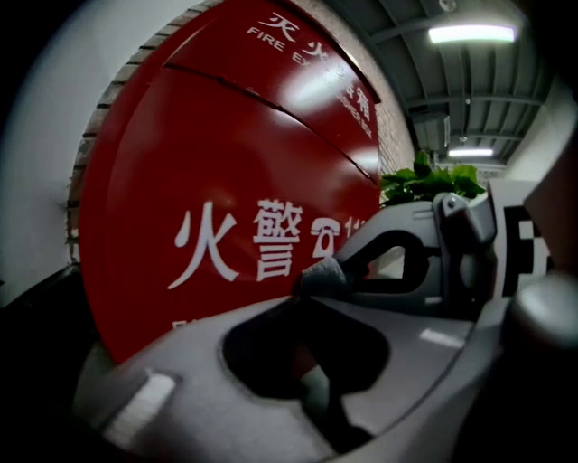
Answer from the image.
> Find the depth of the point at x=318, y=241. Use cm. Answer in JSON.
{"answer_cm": 12.9}
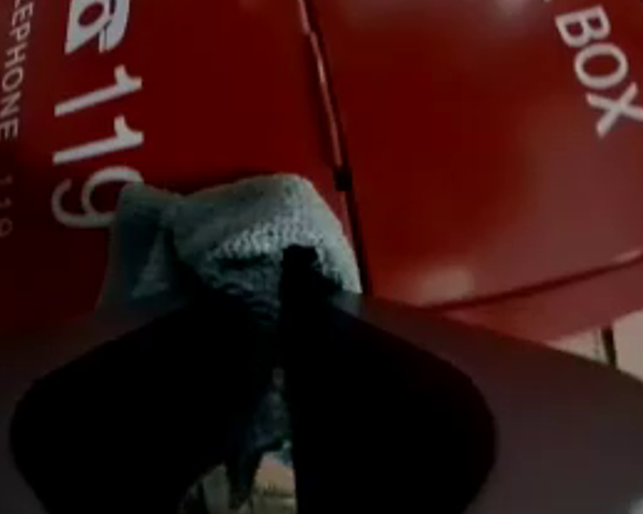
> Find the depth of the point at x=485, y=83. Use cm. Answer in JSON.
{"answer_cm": 9.9}
